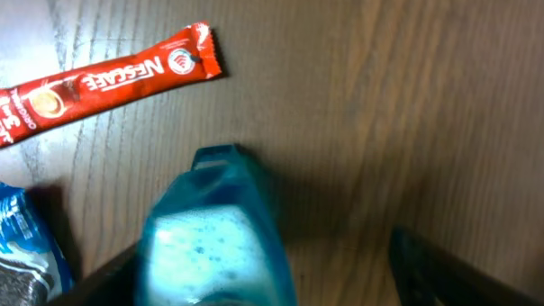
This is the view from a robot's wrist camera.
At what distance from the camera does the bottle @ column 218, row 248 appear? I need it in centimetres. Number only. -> 6.4
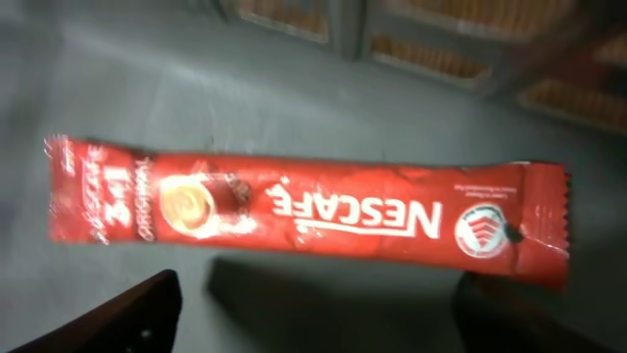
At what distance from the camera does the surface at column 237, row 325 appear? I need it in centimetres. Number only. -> 10.4
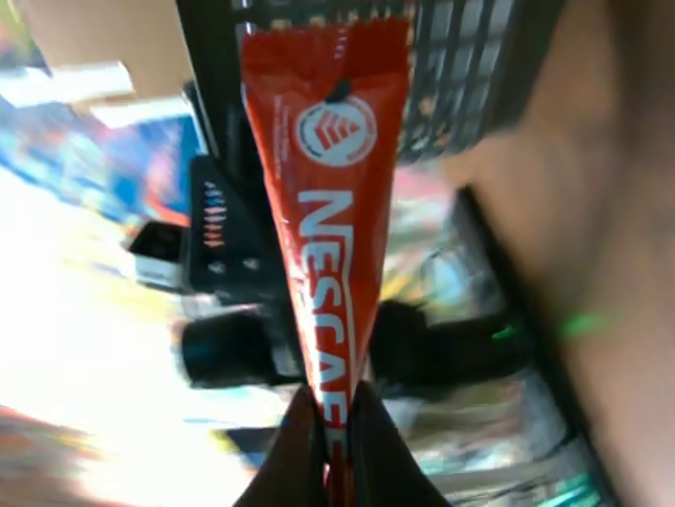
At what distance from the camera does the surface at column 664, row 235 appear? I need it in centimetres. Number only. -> 26.6
